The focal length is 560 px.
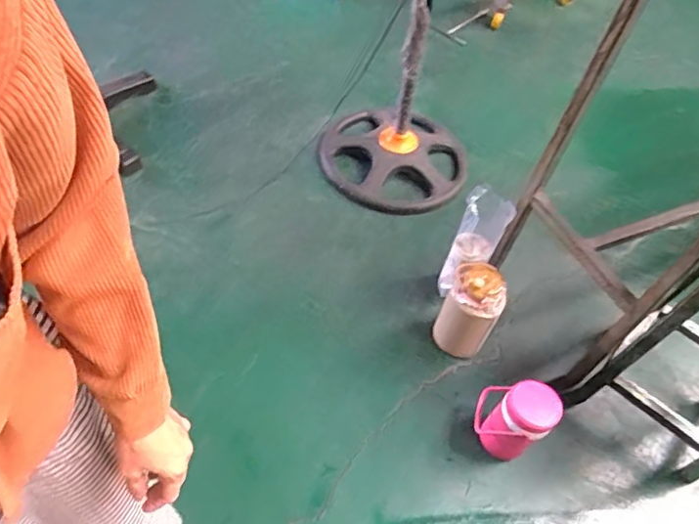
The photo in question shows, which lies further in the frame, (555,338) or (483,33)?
(483,33)

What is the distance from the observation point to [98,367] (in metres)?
0.481

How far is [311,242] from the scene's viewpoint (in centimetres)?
165.9

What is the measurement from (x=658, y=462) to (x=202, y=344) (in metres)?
1.136

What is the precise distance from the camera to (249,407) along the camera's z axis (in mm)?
1347

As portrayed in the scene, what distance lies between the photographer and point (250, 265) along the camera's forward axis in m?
1.587

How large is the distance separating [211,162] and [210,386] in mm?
790

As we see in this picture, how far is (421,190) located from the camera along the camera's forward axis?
1.785 meters

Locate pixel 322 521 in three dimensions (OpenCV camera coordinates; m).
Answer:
(-0.059, 0.556, 1.202)

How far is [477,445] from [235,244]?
843 mm

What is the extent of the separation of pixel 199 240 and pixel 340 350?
1.727ft

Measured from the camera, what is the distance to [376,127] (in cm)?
187.6

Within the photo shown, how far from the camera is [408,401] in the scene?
136.5 centimetres

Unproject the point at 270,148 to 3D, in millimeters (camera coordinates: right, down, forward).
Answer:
(-278, -398, 1951)

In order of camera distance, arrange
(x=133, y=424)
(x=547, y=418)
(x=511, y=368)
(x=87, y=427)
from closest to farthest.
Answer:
(x=133, y=424), (x=87, y=427), (x=547, y=418), (x=511, y=368)

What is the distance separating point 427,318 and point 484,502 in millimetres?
475

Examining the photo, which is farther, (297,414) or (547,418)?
(297,414)

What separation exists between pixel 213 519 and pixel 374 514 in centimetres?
34.8

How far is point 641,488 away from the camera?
1.325 m

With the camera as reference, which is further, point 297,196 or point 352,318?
point 297,196

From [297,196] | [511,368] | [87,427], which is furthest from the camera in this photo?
[297,196]

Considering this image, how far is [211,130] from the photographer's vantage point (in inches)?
79.72

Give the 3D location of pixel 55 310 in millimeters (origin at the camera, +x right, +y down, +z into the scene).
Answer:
(-236, 39, 441)
